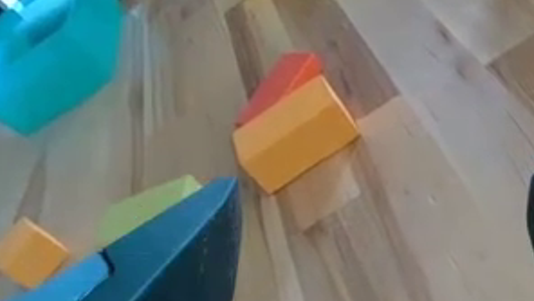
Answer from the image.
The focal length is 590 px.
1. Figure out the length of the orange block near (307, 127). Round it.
0.06 meters
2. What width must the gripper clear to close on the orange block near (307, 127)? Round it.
0.04 meters
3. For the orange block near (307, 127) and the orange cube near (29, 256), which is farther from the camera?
the orange cube
